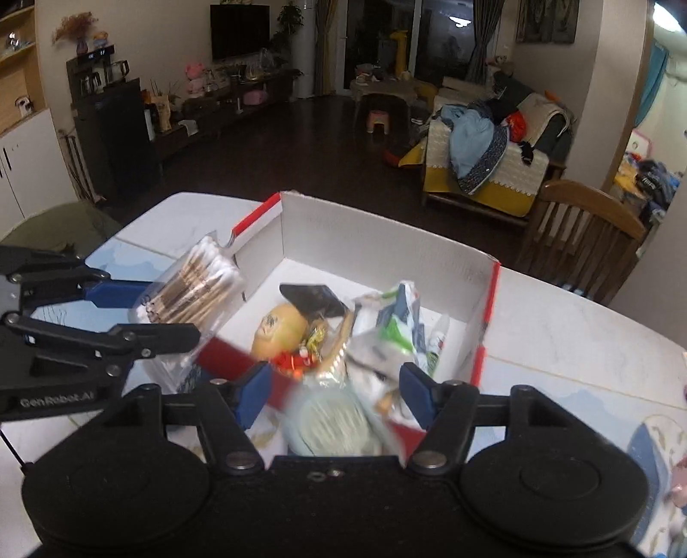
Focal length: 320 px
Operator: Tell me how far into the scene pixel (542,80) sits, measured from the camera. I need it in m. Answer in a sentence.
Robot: Seen from the camera, pixel (542,80) lies at a depth of 1.74 m.
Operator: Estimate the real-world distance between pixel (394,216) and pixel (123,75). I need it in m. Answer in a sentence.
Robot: The straight-line distance between pixel (394,216) and pixel (123,75) is 2.22 m.
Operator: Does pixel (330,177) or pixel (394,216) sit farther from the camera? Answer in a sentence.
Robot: Between pixel (330,177) and pixel (394,216), the object deeper in the scene is pixel (330,177).
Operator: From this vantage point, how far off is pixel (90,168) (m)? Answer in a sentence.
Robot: Pixel (90,168) is at a depth of 1.71 m.
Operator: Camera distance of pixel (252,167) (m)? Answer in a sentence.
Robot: Measured from the camera, pixel (252,167) is 2.27 m away.
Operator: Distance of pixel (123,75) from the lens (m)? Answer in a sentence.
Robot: The distance between the camera and pixel (123,75) comes out to 1.50 m.
